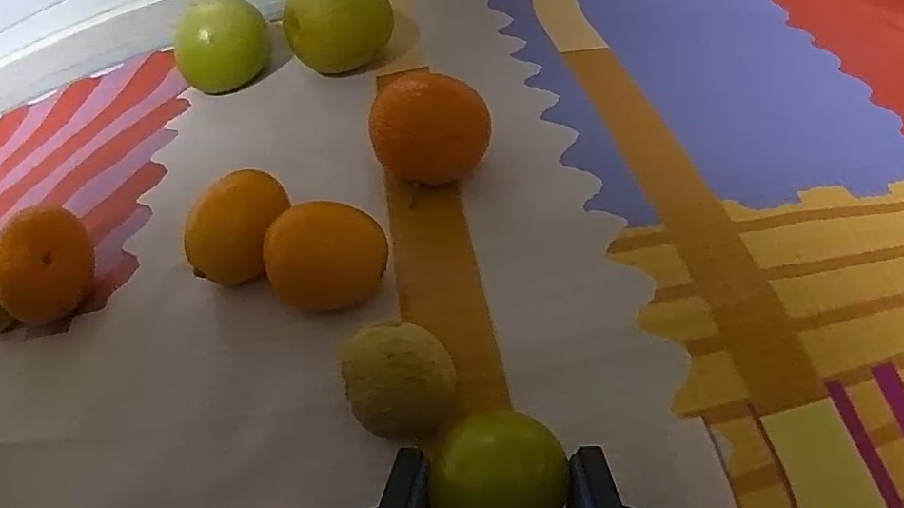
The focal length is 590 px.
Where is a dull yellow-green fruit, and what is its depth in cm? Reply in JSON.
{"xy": [397, 367], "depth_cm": 13.0}
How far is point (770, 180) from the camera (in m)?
0.200
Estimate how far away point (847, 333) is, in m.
0.158
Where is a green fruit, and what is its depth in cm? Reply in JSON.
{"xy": [339, 19], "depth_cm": 22.5}
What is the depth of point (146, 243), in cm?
19.1
